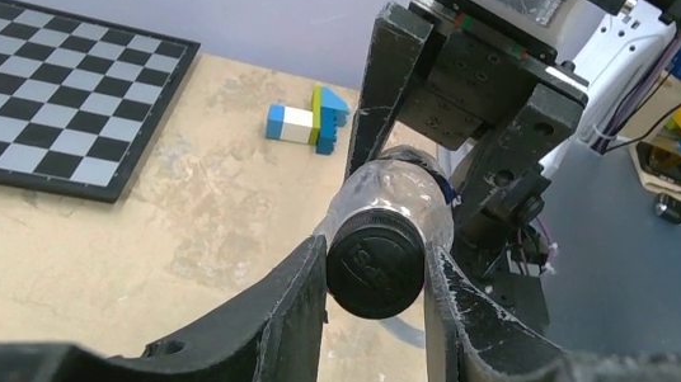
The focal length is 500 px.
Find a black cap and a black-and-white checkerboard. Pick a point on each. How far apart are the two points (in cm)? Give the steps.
Black cap: pixel (375, 260), depth ≈ 15.5 cm
Black-and-white checkerboard: pixel (81, 89), depth ≈ 60.0 cm
Difference across the image ≈ 40.4 cm
Depth difference = 60.0 − 15.5 = 44.5 cm
Distance = √(difference across the image² + depth difference²) = √(40.4² + 44.5²) = 60.1 cm
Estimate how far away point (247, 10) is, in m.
0.728
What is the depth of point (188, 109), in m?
0.656
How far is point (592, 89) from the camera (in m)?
0.493
